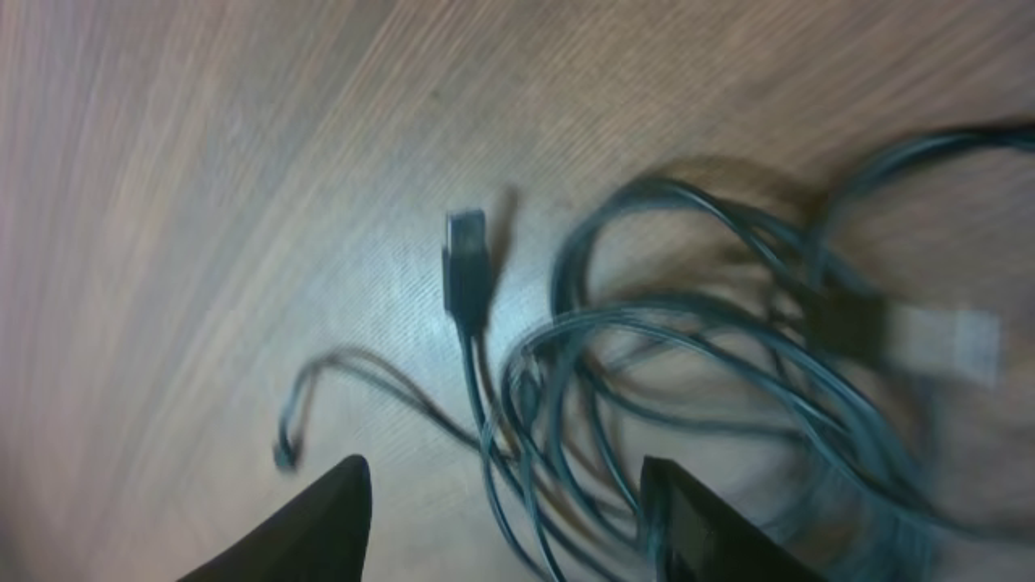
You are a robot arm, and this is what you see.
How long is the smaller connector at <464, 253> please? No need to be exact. Around 4cm
